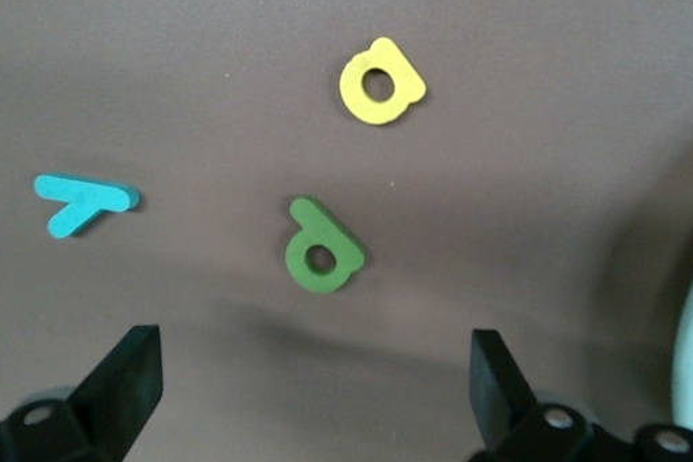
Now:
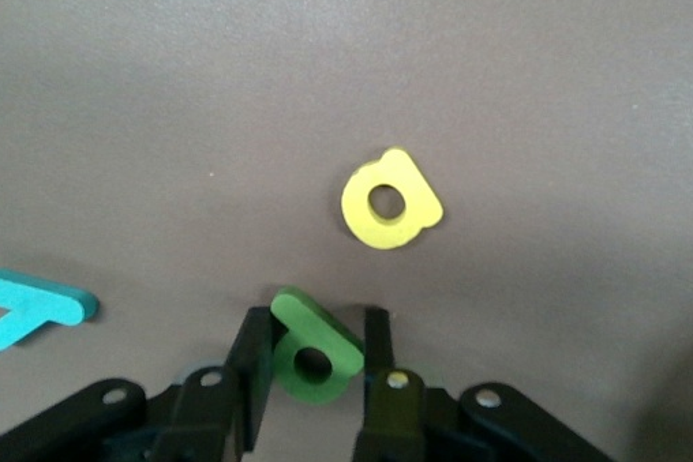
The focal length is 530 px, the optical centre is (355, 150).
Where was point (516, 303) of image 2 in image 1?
[495, 165]
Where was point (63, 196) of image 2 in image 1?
[102, 105]
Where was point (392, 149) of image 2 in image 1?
[379, 38]
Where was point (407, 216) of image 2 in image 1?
[395, 94]
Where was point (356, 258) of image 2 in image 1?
[356, 137]
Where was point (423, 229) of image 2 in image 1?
[410, 105]
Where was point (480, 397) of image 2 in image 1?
on the gripper
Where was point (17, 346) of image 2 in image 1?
[76, 236]
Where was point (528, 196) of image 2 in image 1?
[499, 72]
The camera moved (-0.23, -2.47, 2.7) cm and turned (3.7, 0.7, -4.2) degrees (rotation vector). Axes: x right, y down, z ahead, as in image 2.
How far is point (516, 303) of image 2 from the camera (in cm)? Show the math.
Same point in image 1: (495, 165)
Lens distortion: small
With the camera's turn undone = (495, 165) rotated by (-3.7, -0.7, 4.2) degrees = (486, 209)
Parallax in y = 209 - 303 = -94 px
Pixels from centre = 209 - 150 = 59 px
Depth = (focal length * move down - pixels from centre * move ahead) / parallax = (530 * (-2.47) - 59 * 2.7) / (-94) = (-1309.1 - 159.3) / (-94) = -1468.4 / (-94) = 15.6 cm
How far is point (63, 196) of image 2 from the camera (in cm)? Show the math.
Same point in image 1: (102, 105)
Lens distortion: small
With the camera's turn undone = (102, 105) rotated by (-3.7, -0.7, 4.2) degrees = (98, 120)
Parallax in y = 120 - 196 = -76 px
Pixels from centre = 120 - 150 = -30 px
Depth = (focal length * move down - pixels from centre * move ahead) / parallax = (530 * (-2.47) - (-30) * 2.7) / (-76) = (-1309.1 - (-81)) / (-76) = -1228.1 / (-76) = 16.2 cm
